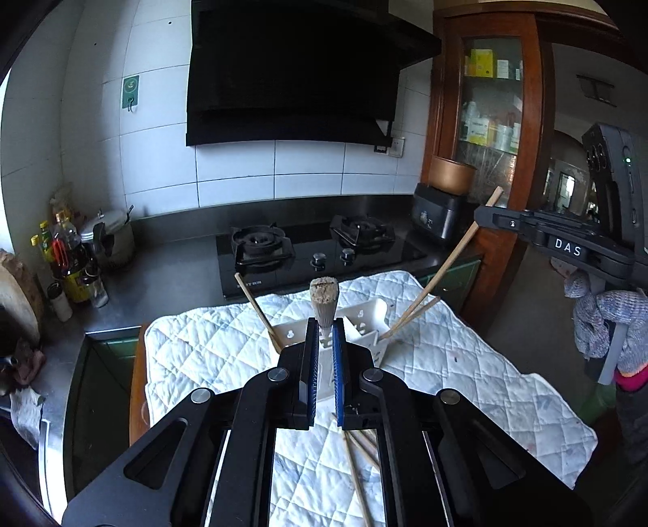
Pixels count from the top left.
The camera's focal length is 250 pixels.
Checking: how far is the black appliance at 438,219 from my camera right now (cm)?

Approximately 97.3 centimetres

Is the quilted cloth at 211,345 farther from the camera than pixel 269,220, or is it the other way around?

Pixel 269,220

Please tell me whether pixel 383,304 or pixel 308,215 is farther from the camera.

Pixel 308,215

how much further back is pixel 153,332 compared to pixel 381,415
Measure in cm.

Approximately 38.1 centimetres

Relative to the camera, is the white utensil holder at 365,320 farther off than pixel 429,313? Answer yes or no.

No

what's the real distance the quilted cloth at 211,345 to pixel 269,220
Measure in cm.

Approximately 69.3 centimetres

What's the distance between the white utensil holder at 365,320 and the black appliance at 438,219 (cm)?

Approximately 74.5 centimetres

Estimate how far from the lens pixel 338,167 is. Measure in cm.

Approximately 109.5 centimetres

